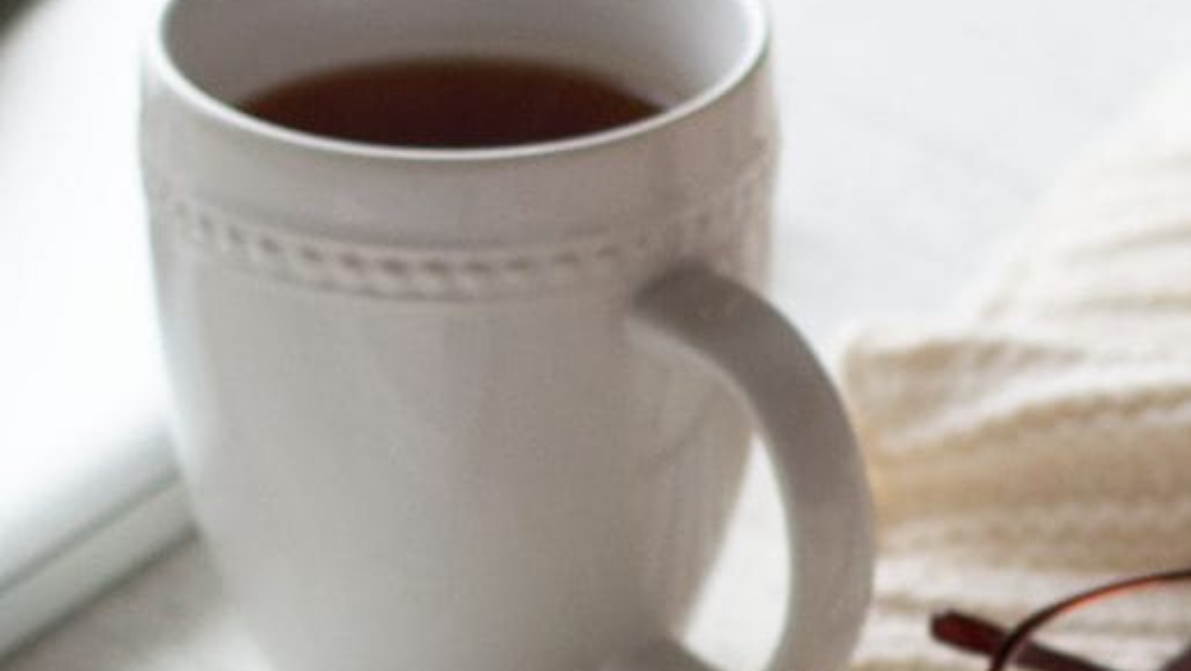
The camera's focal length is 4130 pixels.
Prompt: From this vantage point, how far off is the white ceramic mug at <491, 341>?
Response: about 52 cm

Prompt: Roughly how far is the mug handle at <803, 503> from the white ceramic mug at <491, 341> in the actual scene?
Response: about 5 cm

